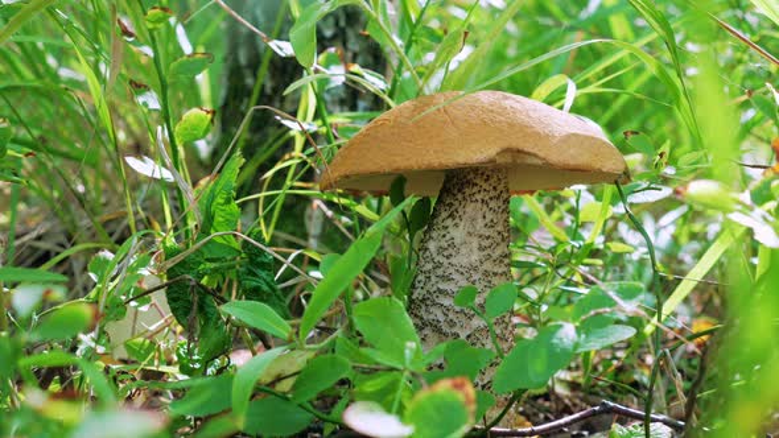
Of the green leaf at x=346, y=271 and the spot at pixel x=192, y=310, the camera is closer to the green leaf at x=346, y=271.
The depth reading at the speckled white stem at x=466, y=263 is 486 mm.
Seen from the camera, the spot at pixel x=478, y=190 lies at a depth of 490 mm.
